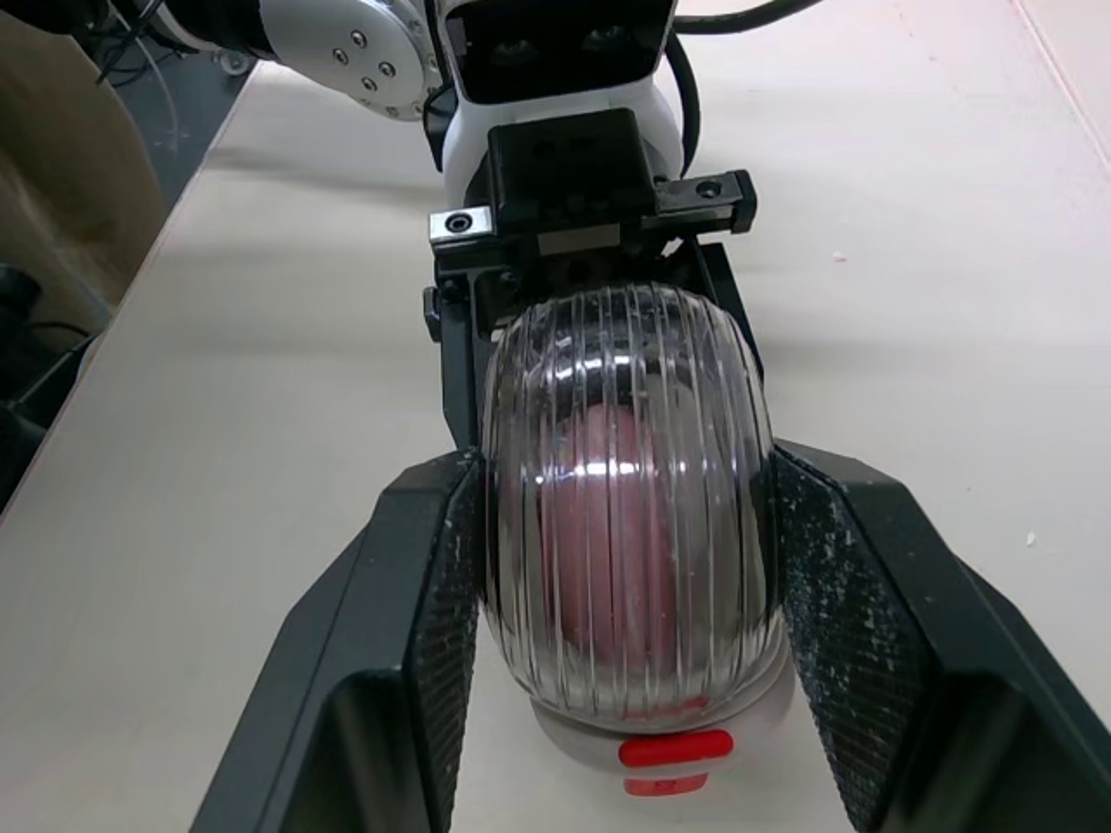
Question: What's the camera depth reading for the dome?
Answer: Approximately 90 mm.

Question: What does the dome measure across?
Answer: Something like 41 mm.

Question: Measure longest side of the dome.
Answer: 71 mm.

